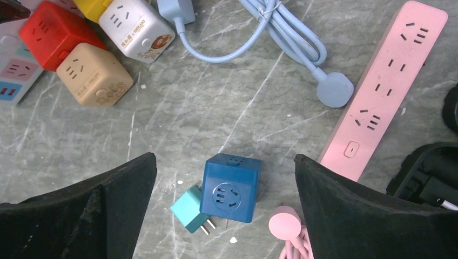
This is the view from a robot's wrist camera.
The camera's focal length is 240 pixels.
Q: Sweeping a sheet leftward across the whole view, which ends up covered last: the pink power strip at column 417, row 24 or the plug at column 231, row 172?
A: The plug
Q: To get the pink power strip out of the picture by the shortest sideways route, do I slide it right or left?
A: Right
